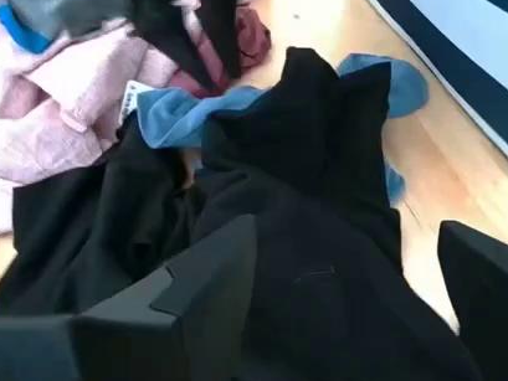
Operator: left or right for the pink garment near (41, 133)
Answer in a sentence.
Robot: Horizontally, the pink garment near (41, 133) is offset from the gripper to the left.
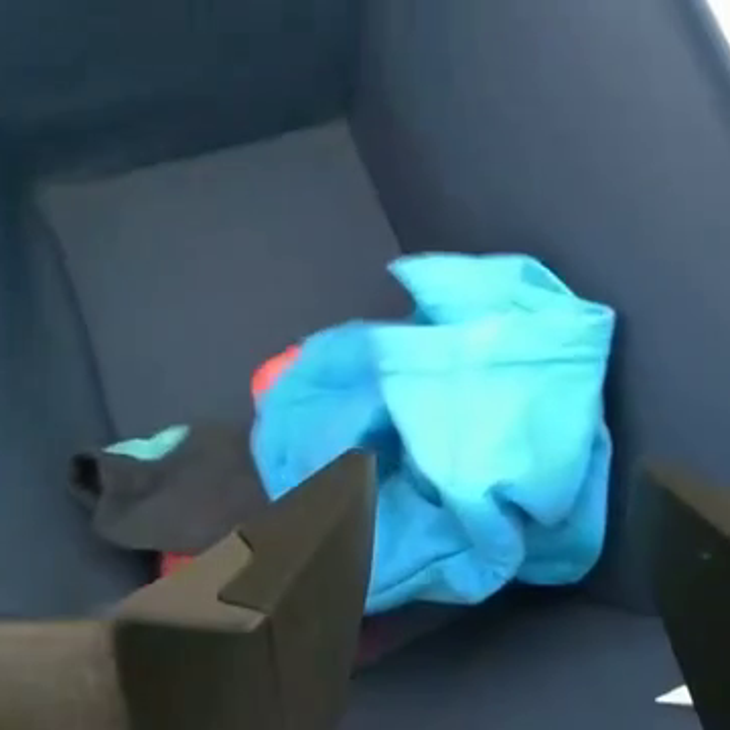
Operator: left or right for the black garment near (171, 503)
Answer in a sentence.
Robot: Horizontally, the black garment near (171, 503) is offset from the gripper to the left.
